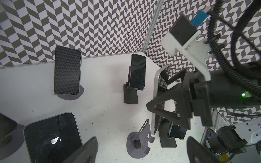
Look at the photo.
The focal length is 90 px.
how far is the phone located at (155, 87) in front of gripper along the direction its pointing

About 9.3 centimetres.

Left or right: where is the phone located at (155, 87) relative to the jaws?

Right.

